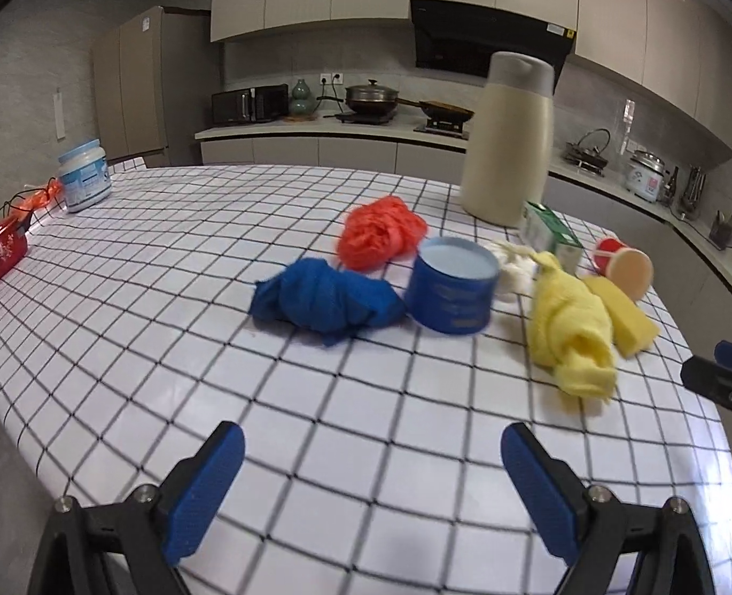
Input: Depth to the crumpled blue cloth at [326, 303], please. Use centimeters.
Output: 22.4 centimeters
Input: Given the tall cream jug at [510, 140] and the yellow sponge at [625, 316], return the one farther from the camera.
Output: the tall cream jug
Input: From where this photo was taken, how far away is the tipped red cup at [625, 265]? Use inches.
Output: 11.7 inches
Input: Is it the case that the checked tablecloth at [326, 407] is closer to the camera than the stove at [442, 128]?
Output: yes
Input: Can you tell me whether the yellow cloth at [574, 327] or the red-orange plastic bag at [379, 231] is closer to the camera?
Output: the yellow cloth
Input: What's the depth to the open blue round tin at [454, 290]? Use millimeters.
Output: 229 millimeters
